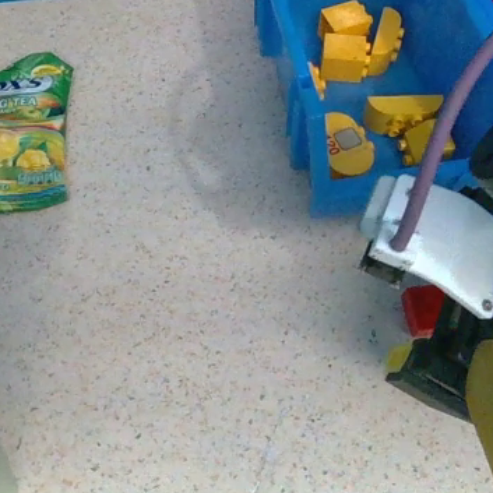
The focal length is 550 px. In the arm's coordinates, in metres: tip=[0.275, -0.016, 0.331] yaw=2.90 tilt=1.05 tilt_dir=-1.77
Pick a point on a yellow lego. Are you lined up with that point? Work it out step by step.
Yellow lego: at (390, 115)
Going straight down, the gripper lands at: (228, 481)
Offset right in the image: about 0.144 m
Offset up in the image: about 0.270 m
Image right, in the arm's axes = (cos(yaw), sin(yaw)) = (cos(2.90), sin(2.90)) = (-0.971, 0.239)
Image up, in the arm's axes = (-sin(yaw), cos(yaw)) = (-0.239, -0.971)
Move = offset right * image right + offset up * image up = 0.144 * (-0.971, 0.239) + 0.270 * (-0.239, -0.971) = (-0.204, -0.228) m
Goal = tip + move = (0.275, -0.016) + (-0.204, -0.228) = (0.071, -0.244) m
Distance to move = sqrt((-0.204)^2 + (-0.228)^2) = 0.306 m
Lined up (within 0.02 m)? 0.306 >= 0.02, so no
